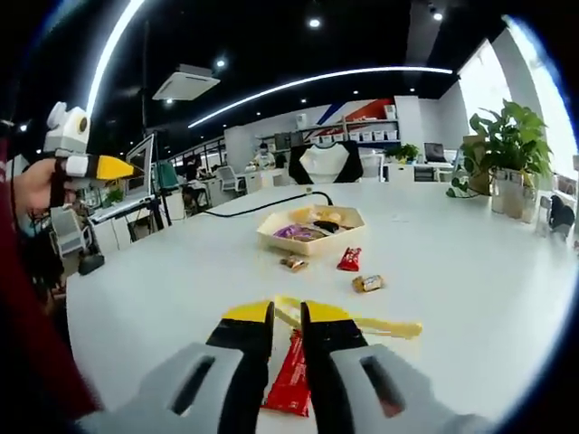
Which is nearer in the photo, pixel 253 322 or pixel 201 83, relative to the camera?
pixel 253 322

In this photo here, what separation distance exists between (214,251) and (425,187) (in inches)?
34.41

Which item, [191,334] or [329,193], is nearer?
[191,334]

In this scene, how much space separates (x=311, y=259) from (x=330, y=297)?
9.1 cm

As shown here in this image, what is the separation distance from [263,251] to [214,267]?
9.2cm

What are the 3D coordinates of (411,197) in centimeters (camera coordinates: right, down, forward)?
(43.5, -6.3, 56.3)

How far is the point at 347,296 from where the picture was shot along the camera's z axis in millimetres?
195

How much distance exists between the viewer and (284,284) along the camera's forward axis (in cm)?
23.7

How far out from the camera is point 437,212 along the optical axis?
1.268ft

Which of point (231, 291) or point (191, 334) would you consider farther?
point (231, 291)

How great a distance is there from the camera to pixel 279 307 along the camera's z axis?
0.184m

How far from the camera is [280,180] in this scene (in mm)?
3975

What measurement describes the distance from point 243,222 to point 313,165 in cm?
79.1

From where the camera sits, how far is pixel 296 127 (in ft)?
16.510

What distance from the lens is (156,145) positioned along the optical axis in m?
1.502

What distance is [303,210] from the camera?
0.456 m

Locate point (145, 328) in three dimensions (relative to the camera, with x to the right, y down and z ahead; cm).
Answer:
(-17.1, 13.7, 15.1)

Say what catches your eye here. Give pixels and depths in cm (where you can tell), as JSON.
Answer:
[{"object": "white table", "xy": [470, 271]}, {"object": "small red packet", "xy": [348, 259], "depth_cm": 25.2}]
